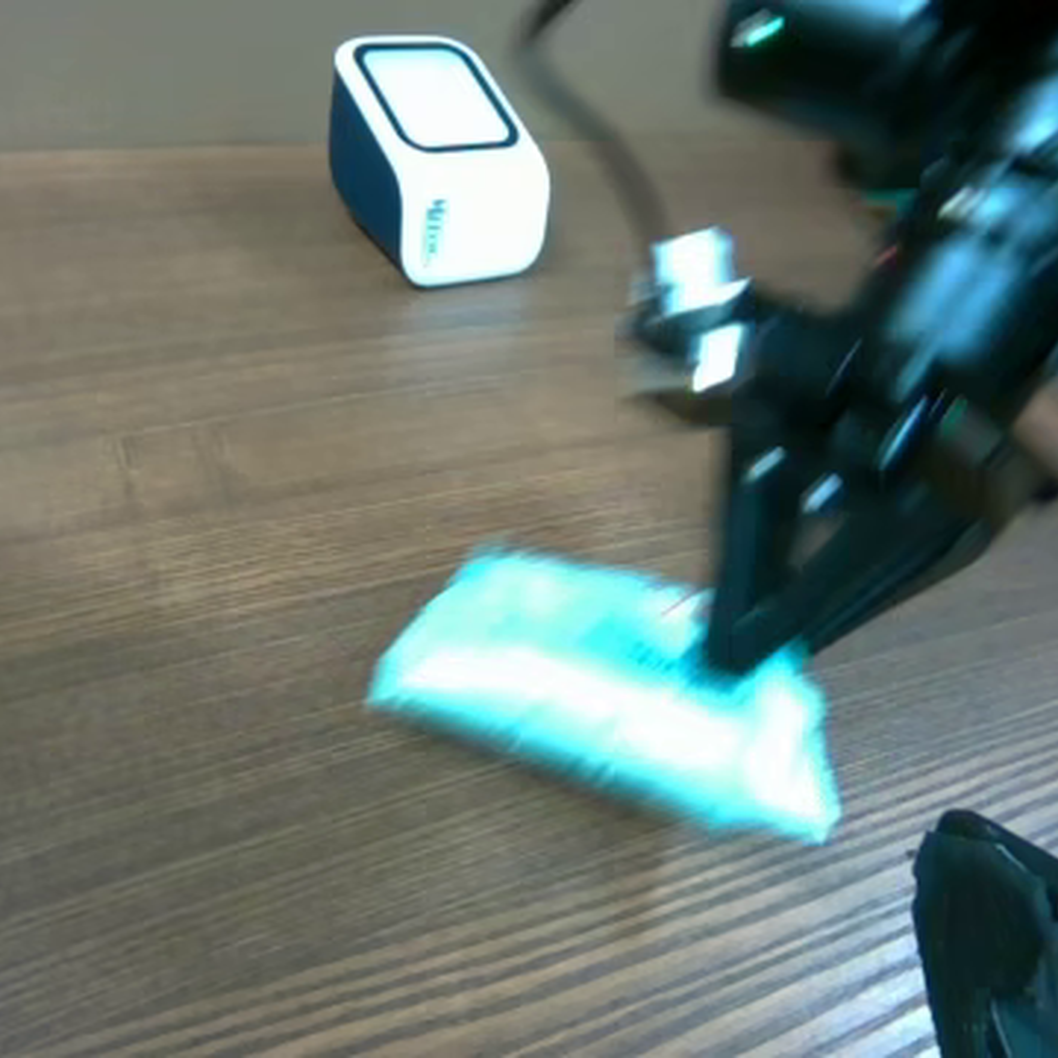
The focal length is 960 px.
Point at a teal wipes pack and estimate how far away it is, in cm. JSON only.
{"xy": [539, 662], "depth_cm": 28.0}
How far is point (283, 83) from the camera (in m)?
0.594
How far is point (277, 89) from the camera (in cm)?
59.5
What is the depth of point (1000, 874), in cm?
8.1
